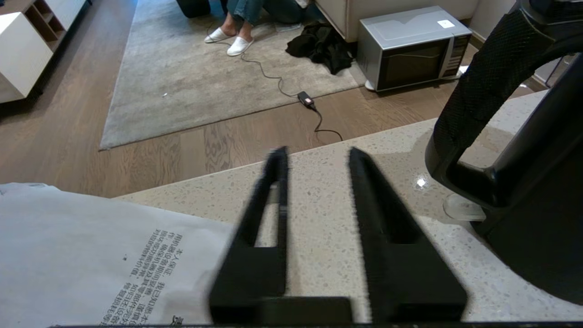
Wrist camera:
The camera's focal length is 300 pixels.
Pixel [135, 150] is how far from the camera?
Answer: 1.580 m
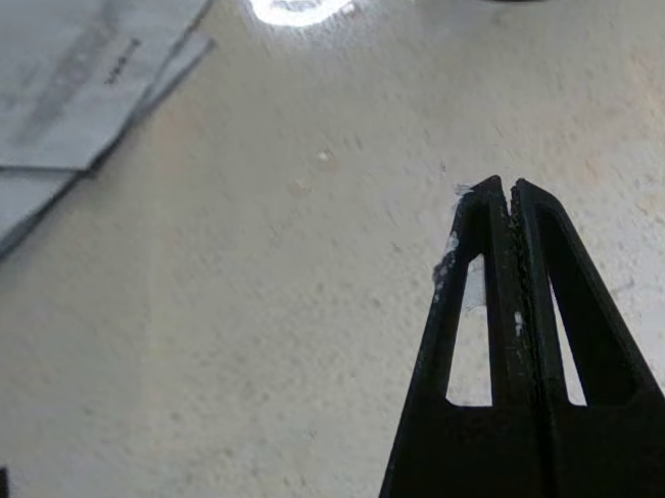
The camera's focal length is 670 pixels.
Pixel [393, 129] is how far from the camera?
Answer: 0.393 m
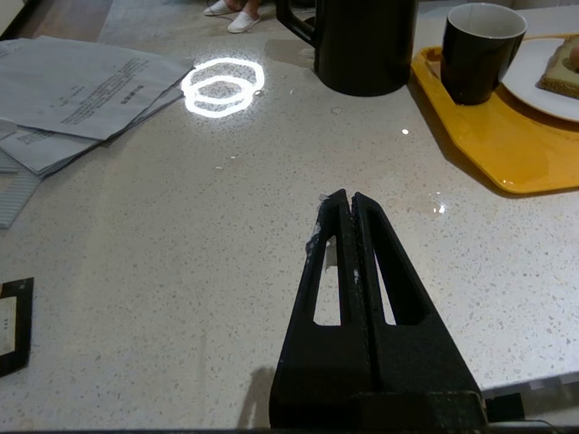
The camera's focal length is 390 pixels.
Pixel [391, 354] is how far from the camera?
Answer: 0.079 m
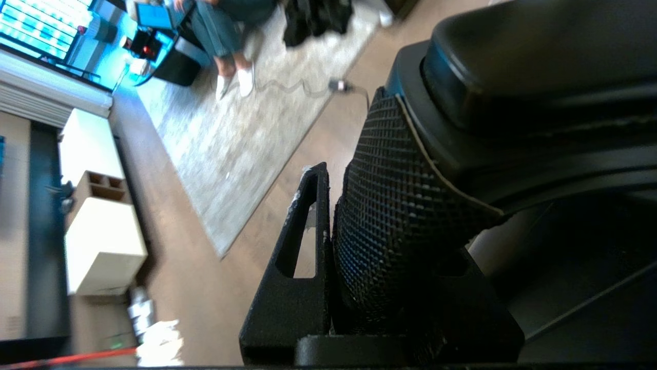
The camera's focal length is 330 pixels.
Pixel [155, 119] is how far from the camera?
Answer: 2.955 m
